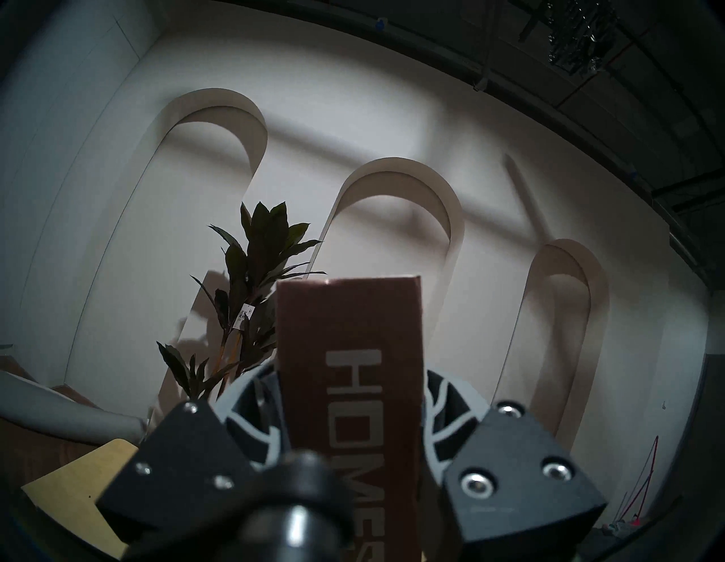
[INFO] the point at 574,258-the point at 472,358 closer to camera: the point at 472,358
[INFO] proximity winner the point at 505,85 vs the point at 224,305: the point at 224,305
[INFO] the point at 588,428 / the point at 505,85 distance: 8.4 ft
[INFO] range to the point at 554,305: 6.1 ft
